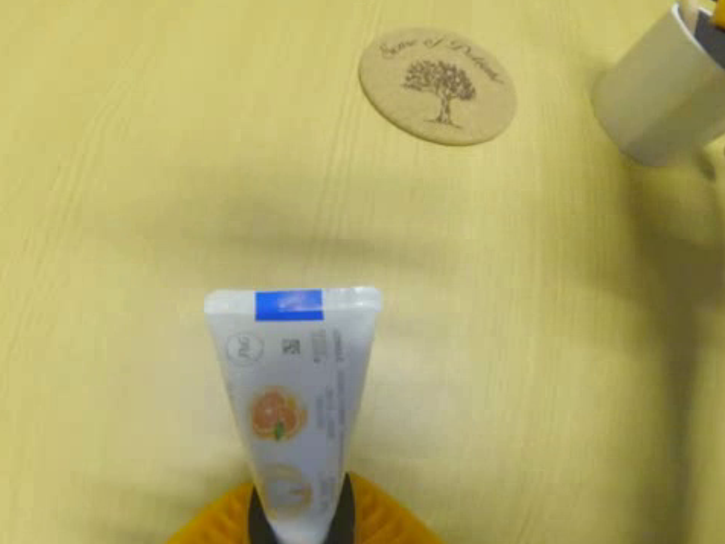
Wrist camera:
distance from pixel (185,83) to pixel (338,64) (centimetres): 8.2
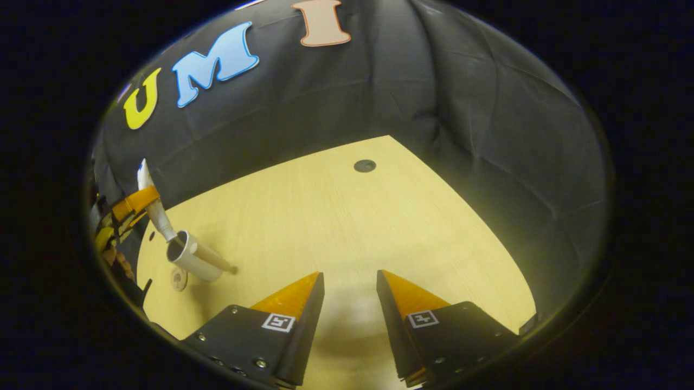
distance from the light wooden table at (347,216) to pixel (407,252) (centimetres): 13.4
